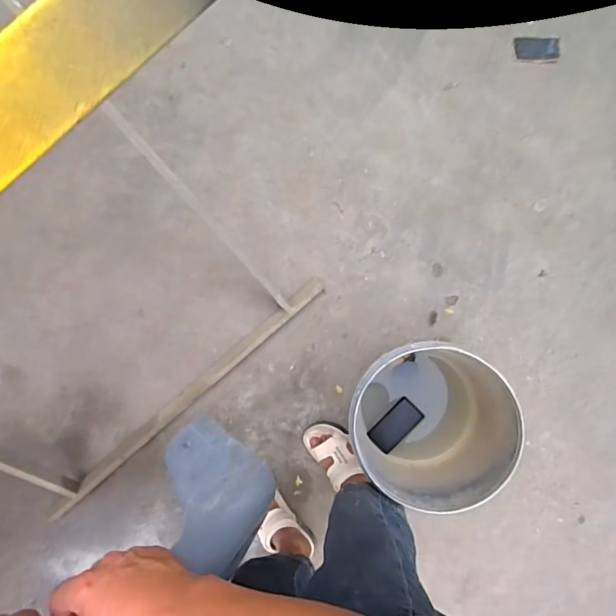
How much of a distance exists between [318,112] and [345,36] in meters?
0.23

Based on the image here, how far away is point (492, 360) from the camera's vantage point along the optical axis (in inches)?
42.46

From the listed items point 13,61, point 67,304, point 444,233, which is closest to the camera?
point 13,61

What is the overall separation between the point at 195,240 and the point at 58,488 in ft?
2.44

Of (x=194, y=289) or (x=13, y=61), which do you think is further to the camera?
(x=194, y=289)

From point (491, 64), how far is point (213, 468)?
122.4cm

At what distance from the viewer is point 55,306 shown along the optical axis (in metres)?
1.22

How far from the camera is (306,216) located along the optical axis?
3.760ft

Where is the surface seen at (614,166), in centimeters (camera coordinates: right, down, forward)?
(79.1, -36.6, 108.9)

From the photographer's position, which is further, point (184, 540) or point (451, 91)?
point (451, 91)

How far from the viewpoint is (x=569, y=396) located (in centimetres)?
108.4

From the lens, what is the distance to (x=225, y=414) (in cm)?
114.0

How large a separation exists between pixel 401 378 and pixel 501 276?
382 mm

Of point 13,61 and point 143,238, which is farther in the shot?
point 143,238

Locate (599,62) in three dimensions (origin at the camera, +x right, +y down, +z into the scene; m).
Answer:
(0.771, -0.650, 1.116)

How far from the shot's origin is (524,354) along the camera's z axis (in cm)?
107.1

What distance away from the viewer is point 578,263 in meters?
1.07

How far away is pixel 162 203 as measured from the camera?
3.892 feet

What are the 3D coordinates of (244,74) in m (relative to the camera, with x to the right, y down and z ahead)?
(-0.183, -0.674, 1.217)

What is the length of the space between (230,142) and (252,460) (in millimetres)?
910

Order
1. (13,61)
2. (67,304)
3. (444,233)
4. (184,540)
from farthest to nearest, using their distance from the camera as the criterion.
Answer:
(67,304), (444,233), (184,540), (13,61)

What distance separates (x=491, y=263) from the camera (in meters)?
1.10

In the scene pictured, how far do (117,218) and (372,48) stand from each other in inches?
33.70
